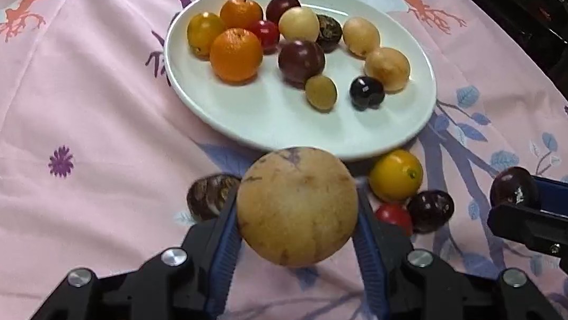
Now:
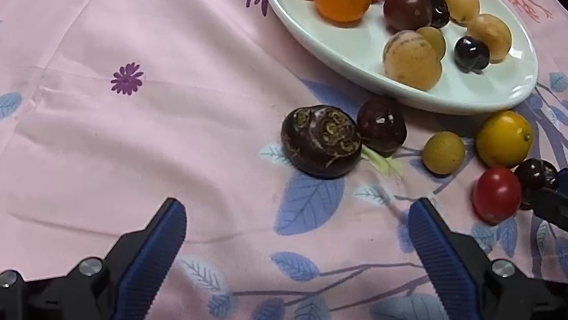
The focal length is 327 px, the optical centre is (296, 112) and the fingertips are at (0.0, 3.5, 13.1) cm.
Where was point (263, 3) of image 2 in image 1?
[166, 74]
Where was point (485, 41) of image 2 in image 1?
[379, 77]
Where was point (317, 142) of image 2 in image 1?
[214, 208]
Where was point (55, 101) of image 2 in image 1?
[6, 187]
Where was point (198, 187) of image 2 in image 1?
[124, 253]
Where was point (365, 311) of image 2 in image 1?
out of view
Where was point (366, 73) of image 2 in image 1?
[254, 139]
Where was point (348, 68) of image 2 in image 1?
[238, 137]
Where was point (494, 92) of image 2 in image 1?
[390, 126]
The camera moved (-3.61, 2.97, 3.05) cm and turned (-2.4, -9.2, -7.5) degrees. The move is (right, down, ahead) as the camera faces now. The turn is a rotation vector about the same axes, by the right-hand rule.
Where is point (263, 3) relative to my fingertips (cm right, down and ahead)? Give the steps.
Same point in image 1: (166, 74)
Lens distortion: small
With the camera's turn undone = (166, 74) rotated by (2.4, 9.2, 7.5) degrees = (229, 50)
Disparity in y = 50 - 3 = 47 px
Pixels from centre = 50 - 112 = -62 px
Depth = (focal length * move down - pixels from centre * move ahead) / disparity = (327 * 2.97 - (-62) * 3.05) / 47 = (971.19 - (-189.1)) / 47 = 1160.29 / 47 = 24.7 cm
Right of the camera ≈ -2.5 cm
Down from the camera ≈ -8.6 cm
Offset = (right, down, depth) - fingertips = (-2.5, -8.6, 24.7) - (0.0, 3.5, 13.1) = (-2.5, -12.1, 11.6) cm
Between the fingers? no
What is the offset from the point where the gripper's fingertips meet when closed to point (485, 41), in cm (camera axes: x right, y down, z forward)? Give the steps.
Same point in image 1: (379, 77)
Lens distortion: too large to triangulate
Depth by eye ≈ 24.6 cm
Right of the camera ≈ 16.5 cm
Down from the camera ≈ -6.2 cm
Offset = (right, down, depth) - fingertips = (16.5, -6.2, 24.6) - (0.0, 3.5, 13.1) = (16.5, -9.7, 11.5) cm
Between the fingers? no
